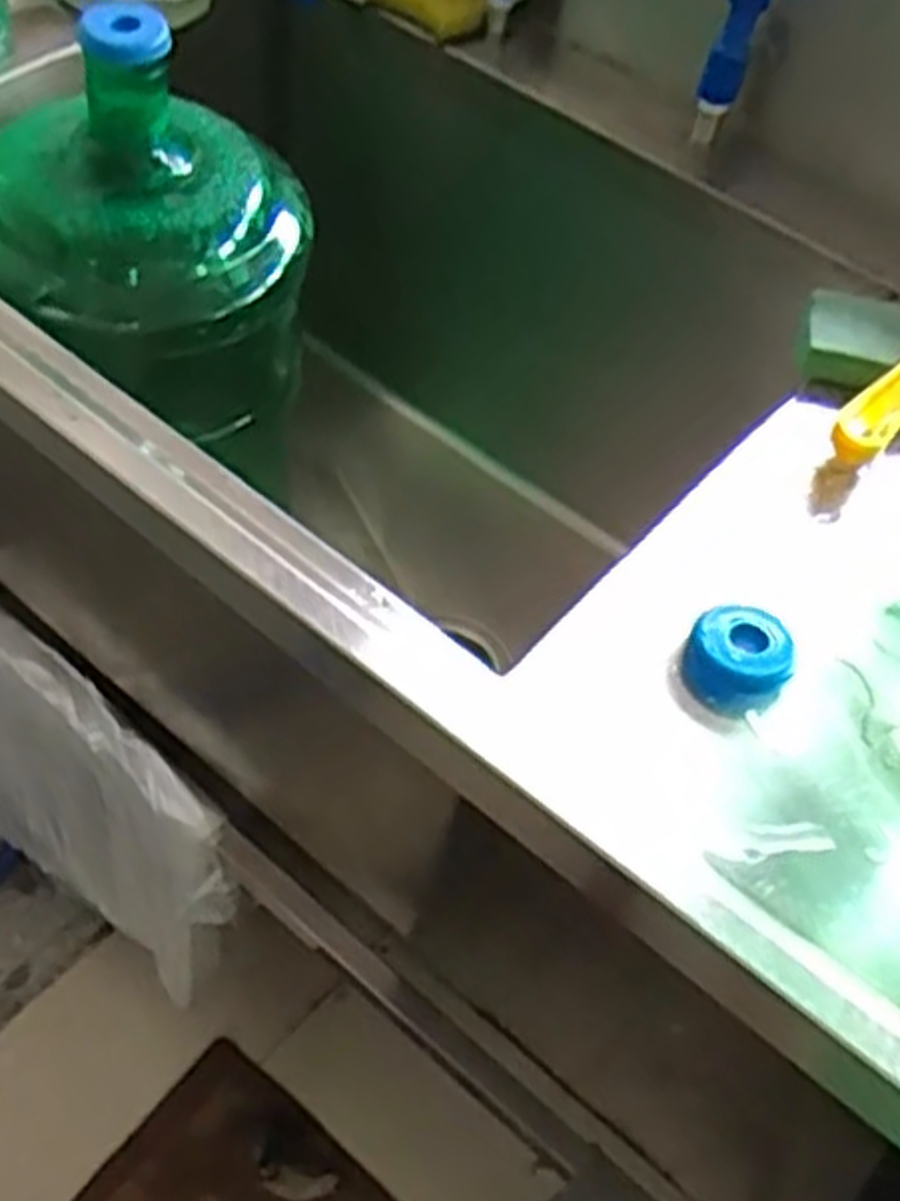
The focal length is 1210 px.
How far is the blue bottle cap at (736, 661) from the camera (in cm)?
64.1
